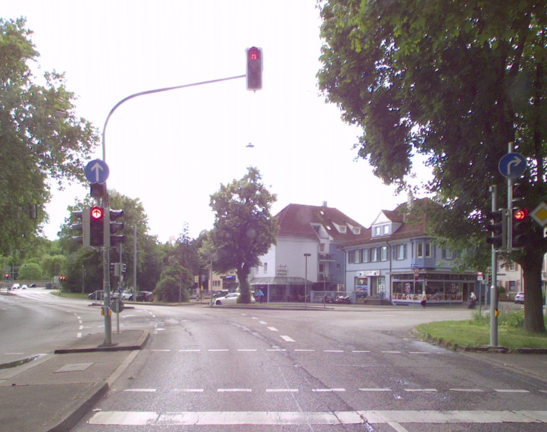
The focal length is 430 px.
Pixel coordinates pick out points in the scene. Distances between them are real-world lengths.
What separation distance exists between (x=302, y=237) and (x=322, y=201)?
11919 mm

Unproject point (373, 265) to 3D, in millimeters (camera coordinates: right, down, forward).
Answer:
(11698, 5817, 50055)

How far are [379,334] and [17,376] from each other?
11.0 m

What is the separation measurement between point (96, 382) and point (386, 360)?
19.4ft

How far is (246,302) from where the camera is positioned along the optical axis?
3809 centimetres

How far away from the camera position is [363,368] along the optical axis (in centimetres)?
776

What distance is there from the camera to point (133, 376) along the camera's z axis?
6.73m

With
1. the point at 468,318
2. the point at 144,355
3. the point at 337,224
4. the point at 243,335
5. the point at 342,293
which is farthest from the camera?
the point at 337,224

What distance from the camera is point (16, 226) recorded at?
3409 cm

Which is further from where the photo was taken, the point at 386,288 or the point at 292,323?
the point at 386,288

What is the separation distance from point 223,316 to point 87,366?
15061 mm

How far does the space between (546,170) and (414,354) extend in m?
7.32

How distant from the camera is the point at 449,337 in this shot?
12.3 m

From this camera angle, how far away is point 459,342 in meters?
10.7

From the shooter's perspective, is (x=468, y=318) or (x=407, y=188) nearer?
(x=407, y=188)

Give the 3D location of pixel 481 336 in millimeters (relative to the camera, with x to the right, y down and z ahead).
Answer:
(6329, 3650, 12824)

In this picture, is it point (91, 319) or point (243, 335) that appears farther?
point (91, 319)

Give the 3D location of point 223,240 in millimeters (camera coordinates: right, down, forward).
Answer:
(-4342, 2217, 36804)

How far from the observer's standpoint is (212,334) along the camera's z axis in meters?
13.3

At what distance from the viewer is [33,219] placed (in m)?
34.7

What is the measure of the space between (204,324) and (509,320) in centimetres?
1370

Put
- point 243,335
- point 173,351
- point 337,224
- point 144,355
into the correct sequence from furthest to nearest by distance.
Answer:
point 337,224 → point 243,335 → point 173,351 → point 144,355

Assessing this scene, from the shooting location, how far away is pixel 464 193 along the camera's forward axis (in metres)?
15.1
